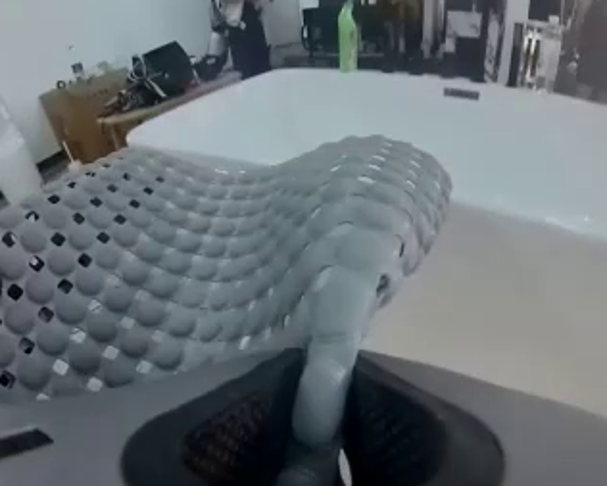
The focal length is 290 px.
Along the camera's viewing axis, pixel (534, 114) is 1.7 feet out.
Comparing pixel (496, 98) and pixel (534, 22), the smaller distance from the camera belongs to pixel (496, 98).
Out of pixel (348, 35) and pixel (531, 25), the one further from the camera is pixel (531, 25).
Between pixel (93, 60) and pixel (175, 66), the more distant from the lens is pixel (93, 60).
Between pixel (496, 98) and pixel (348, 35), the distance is 1.7 feet.
